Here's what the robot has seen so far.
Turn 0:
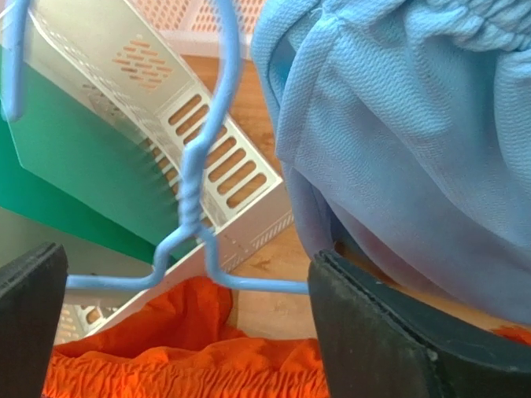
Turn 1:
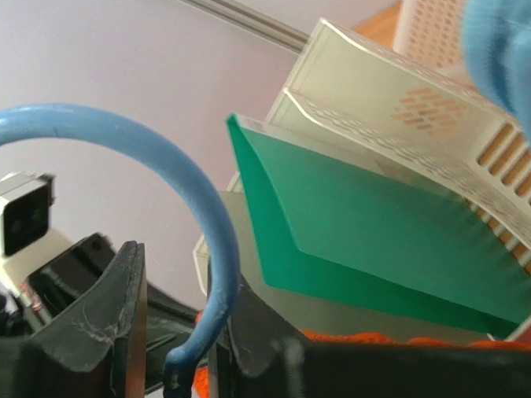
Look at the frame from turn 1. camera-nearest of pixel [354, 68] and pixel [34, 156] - pixel [354, 68]
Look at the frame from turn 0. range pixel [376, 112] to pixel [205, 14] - 25.8 inches
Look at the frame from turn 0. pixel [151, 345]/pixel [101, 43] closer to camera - pixel [151, 345]
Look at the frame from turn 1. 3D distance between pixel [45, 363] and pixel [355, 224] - 16.4 inches
